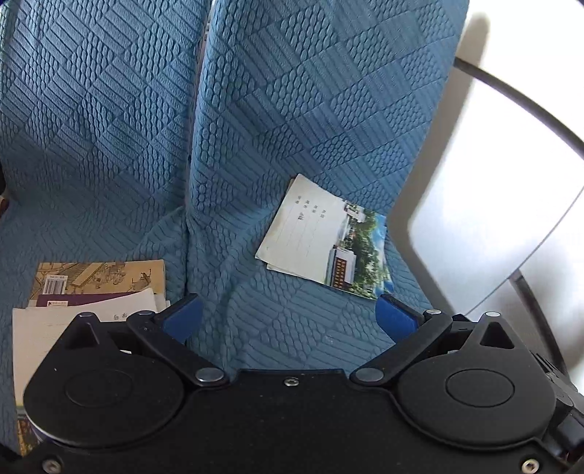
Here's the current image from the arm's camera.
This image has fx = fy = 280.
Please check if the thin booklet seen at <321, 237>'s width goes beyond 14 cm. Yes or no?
Yes

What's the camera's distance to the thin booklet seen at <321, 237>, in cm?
42.9

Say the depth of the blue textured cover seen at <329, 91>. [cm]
32.3

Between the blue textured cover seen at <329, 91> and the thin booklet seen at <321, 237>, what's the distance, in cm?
22.0

